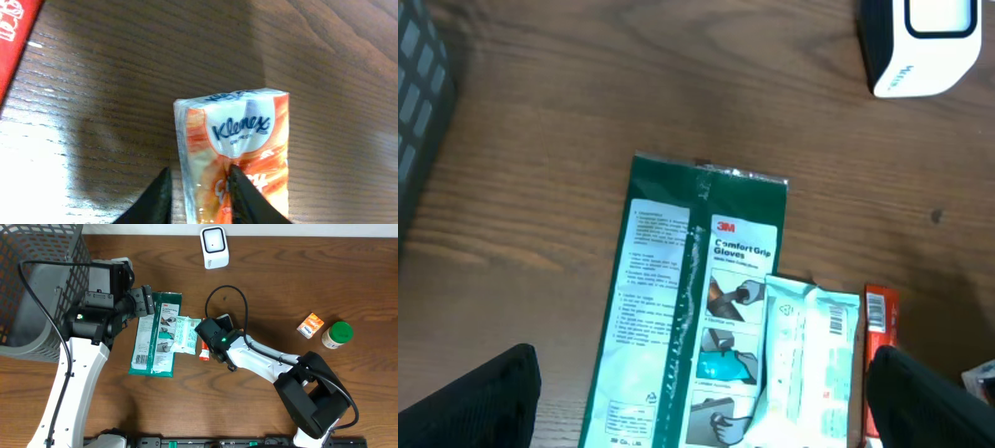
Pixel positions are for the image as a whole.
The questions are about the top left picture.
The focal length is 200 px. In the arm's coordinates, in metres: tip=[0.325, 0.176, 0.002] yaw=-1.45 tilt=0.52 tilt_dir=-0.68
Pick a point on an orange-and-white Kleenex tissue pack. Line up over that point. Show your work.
Orange-and-white Kleenex tissue pack: at (239, 146)
Where the gripper would land: (196, 185)
Error right in the picture ≈ 0.015 m
Error up in the picture ≈ 0.019 m
Picture right, in the arm's axes = (cos(yaw), sin(yaw)) = (cos(-1.45), sin(-1.45)) = (0.121, -0.993)
Picture up, in the arm's axes = (-sin(yaw), cos(yaw)) = (0.993, 0.121)
Move = error right * picture right + error up * picture up = 0.015 * (0.121, -0.993) + 0.019 * (0.993, 0.121) = (0.021, -0.013) m
New position = tip + move = (0.325, 0.176) + (0.021, -0.013) = (0.346, 0.163) m
Length of the move = sqrt(0.021^2 + (-0.013)^2) = 0.025 m
Lined up before the move (within 0.02 m)? 0.025 >= 0.02, so no
